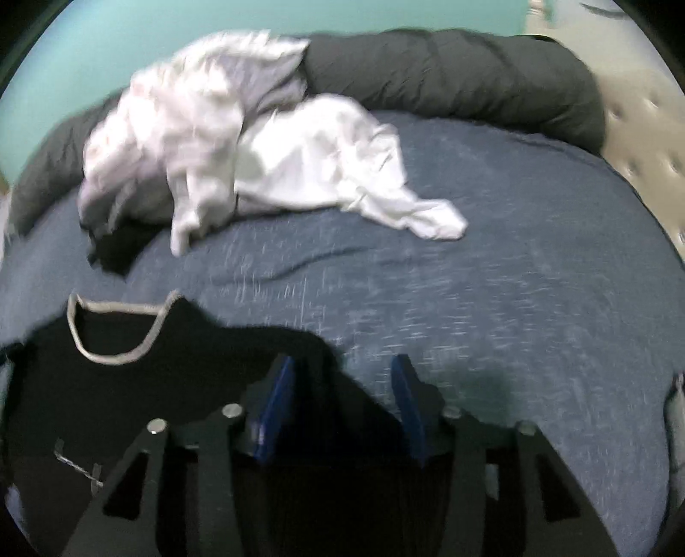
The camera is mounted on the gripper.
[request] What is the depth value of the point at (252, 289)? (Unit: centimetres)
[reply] 19.7 centimetres
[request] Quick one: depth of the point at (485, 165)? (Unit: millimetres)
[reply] 299 millimetres
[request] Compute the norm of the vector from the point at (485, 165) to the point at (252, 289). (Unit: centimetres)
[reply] 33.9 centimetres
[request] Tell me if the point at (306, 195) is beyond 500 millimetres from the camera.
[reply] no
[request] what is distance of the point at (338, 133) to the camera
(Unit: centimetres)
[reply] 25.0 centimetres
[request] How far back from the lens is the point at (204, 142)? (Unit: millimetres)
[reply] 173 millimetres
